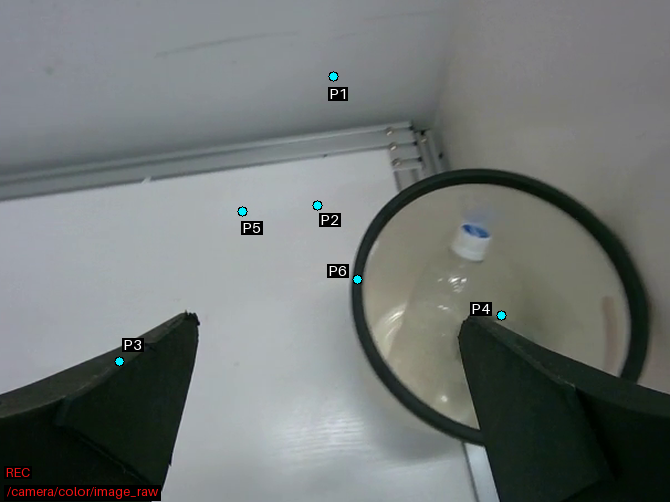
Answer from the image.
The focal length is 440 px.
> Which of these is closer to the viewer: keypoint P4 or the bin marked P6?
The bin marked P6.
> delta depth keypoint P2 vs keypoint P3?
50.2 centimetres.
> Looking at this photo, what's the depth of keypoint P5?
59.8 centimetres.
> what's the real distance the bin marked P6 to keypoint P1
39.6 centimetres.
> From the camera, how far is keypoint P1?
59.2 centimetres.
